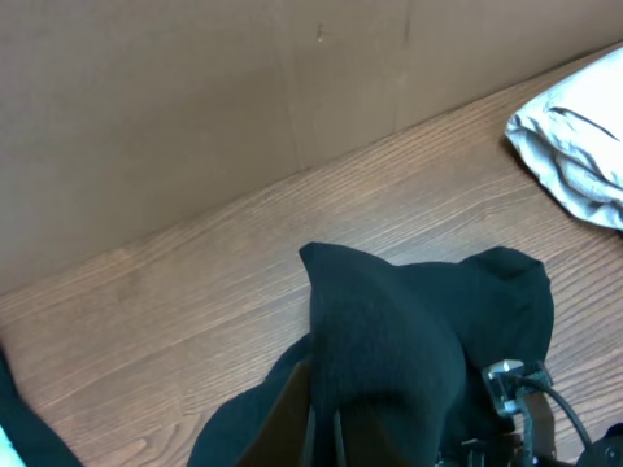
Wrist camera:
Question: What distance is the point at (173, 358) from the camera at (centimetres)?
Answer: Approx. 51.5 cm.

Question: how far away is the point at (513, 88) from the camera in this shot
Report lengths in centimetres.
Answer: Approx. 61.9 cm.

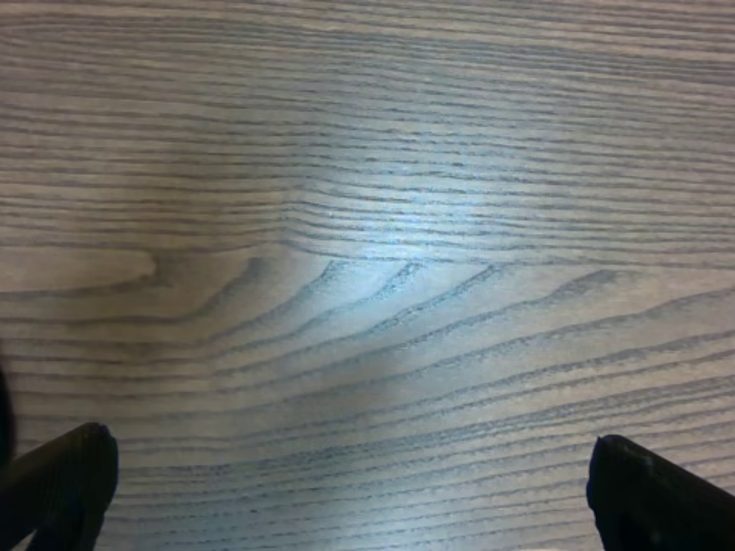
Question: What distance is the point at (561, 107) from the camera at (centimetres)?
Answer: Approx. 20.7 cm.

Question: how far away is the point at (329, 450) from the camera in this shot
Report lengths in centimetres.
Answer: Approx. 19.7 cm.

